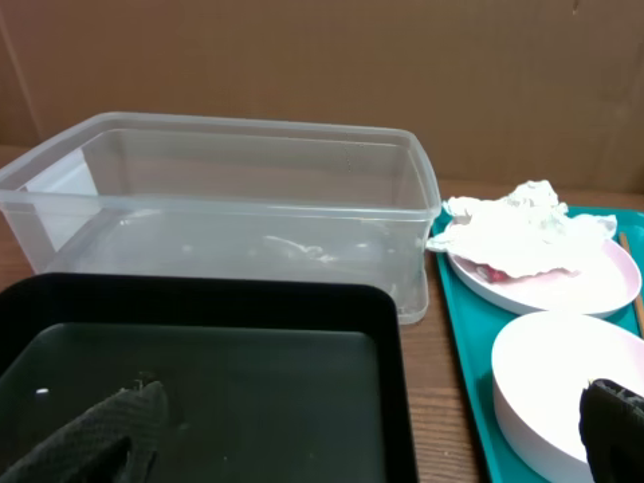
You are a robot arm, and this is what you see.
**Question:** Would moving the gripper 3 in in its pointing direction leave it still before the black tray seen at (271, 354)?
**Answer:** yes

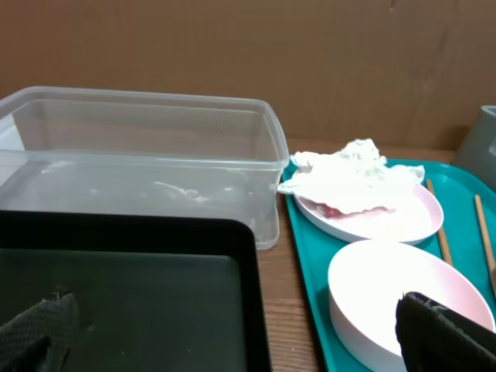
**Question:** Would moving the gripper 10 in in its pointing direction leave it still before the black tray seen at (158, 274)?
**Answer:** no

